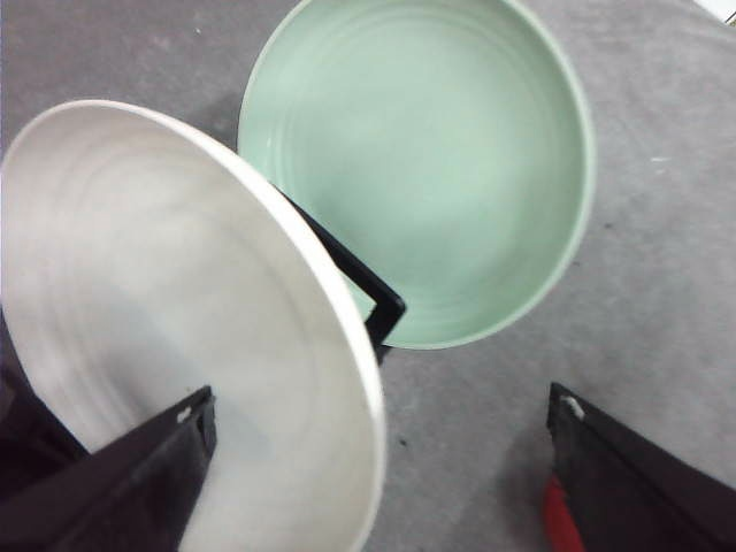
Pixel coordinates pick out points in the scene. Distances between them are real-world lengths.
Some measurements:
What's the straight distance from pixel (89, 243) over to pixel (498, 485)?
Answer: 26.1 centimetres
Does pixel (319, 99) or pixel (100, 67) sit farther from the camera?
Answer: pixel (100, 67)
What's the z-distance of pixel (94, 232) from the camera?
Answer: 23.0 centimetres
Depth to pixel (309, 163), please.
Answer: 33.0 centimetres
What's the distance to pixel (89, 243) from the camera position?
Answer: 23.3 centimetres
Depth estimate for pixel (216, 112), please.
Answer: 39.5 centimetres
